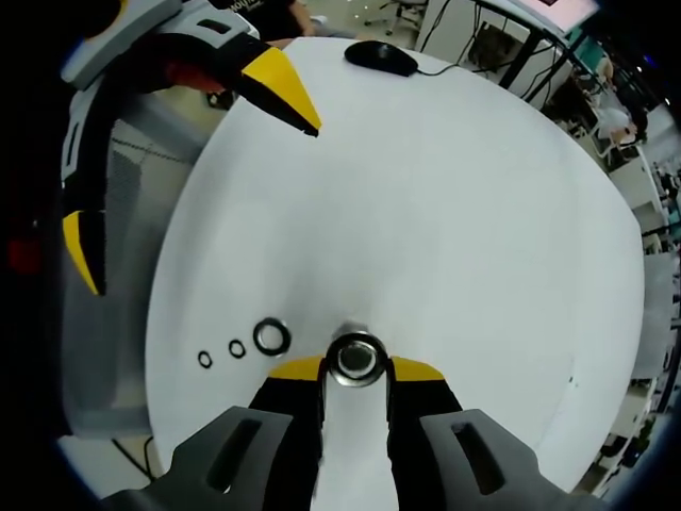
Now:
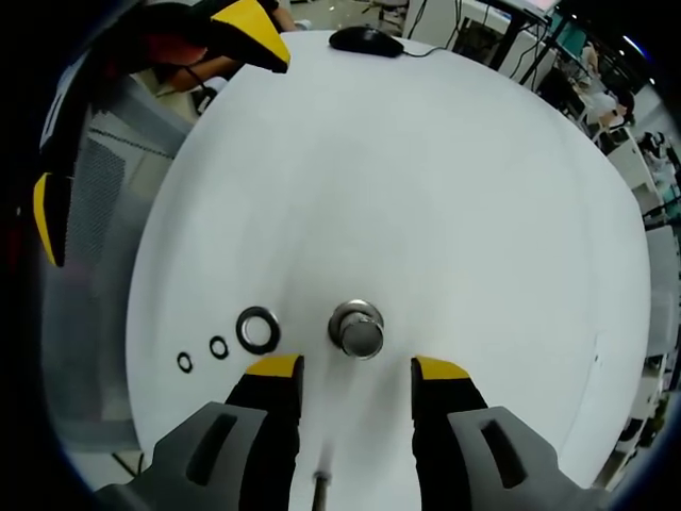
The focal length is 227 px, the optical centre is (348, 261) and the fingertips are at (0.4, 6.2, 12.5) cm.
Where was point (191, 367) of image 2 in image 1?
[211, 363]
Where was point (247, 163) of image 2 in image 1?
[263, 186]
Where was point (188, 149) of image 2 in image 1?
[206, 163]
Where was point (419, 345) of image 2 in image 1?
[401, 348]
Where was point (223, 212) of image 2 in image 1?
[242, 230]
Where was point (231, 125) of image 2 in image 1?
[247, 143]
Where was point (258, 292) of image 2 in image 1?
[272, 304]
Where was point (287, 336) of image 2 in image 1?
[297, 343]
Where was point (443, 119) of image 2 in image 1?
[447, 146]
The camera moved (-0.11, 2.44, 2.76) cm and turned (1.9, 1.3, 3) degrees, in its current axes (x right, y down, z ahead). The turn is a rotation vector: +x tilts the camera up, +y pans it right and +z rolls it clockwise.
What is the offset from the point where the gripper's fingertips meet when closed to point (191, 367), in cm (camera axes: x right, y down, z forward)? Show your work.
In image 1: (211, 363)
Lens distortion: too large to triangulate
Depth ≈ 14.0 cm
Right of the camera ≈ -13.1 cm
Down from the camera ≈ 8.9 cm
Offset = (right, down, depth) - fingertips = (-13.1, 8.9, 14.0) - (0.4, 6.2, 12.5) = (-13.5, 2.7, 1.5) cm
Between the fingers? no
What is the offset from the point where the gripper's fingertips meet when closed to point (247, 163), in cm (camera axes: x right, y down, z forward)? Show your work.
In image 1: (263, 186)
Lens distortion: too large to triangulate
Depth ≈ 17.7 cm
Right of the camera ≈ -9.2 cm
Down from the camera ≈ -8.8 cm
Offset = (right, down, depth) - fingertips = (-9.2, -8.8, 17.7) - (0.4, 6.2, 12.5) = (-9.6, -15.0, 5.2) cm
Between the fingers? no
